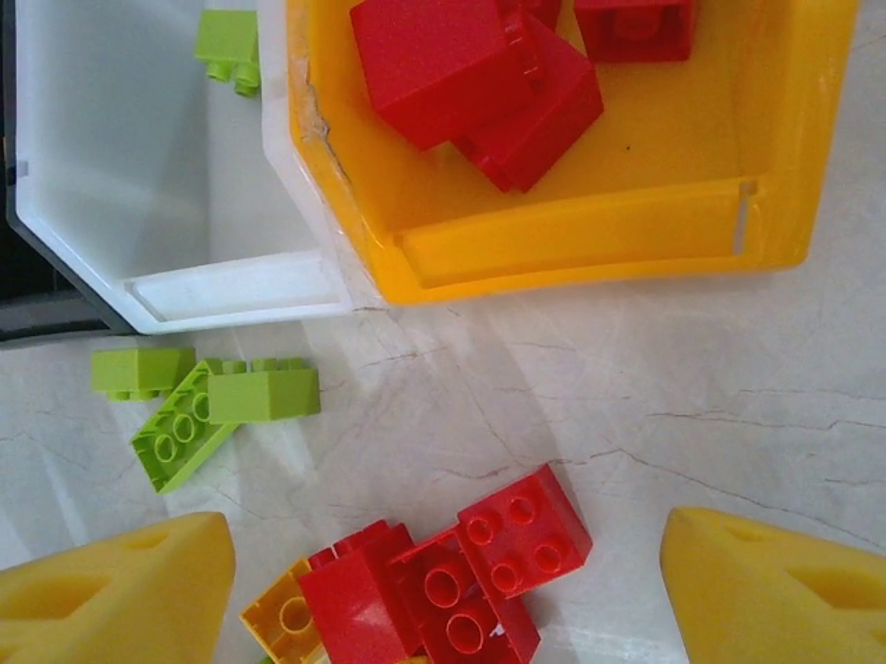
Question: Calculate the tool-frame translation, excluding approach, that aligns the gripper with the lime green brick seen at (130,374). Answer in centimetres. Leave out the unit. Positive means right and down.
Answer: [-13.5, 4.7]

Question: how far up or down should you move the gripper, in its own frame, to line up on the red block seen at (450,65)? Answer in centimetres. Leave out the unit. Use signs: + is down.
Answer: -7.3

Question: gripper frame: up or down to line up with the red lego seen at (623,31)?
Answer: up

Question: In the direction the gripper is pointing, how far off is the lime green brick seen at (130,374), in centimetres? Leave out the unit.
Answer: 13.5

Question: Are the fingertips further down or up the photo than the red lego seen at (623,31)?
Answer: down

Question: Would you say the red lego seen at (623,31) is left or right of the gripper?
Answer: right

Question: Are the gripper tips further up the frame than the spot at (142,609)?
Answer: yes

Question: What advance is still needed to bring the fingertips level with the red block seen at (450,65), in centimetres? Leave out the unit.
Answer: 8.5

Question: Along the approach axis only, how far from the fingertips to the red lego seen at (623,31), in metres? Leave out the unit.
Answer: 0.117

